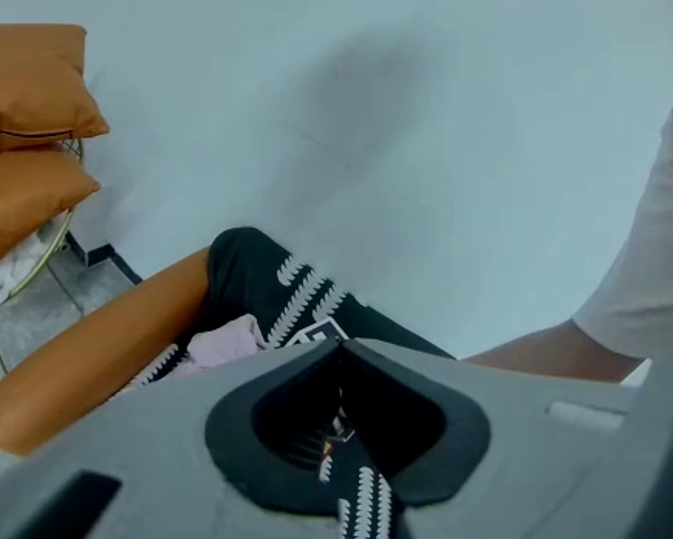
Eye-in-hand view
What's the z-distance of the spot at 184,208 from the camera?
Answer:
I'd estimate 63.9 centimetres.
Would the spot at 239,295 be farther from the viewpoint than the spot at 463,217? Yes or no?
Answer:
yes
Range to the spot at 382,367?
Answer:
Close to 8.5 centimetres.
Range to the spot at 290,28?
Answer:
The camera is 36.4 centimetres from the spot at 290,28.
